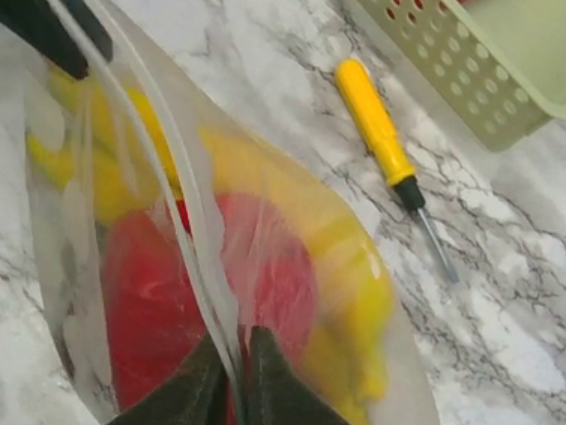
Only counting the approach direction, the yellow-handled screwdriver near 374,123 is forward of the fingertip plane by 20.2 cm.
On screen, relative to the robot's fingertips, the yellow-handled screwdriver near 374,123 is higher.
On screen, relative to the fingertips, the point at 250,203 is higher.
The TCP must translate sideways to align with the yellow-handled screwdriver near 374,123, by 7.2 cm right.
